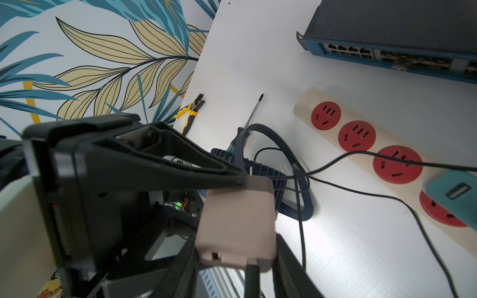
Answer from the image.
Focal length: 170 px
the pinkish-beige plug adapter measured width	0.04 m.
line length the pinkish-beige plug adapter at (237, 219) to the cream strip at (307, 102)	0.22 m.
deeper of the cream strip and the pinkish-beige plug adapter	The cream strip.
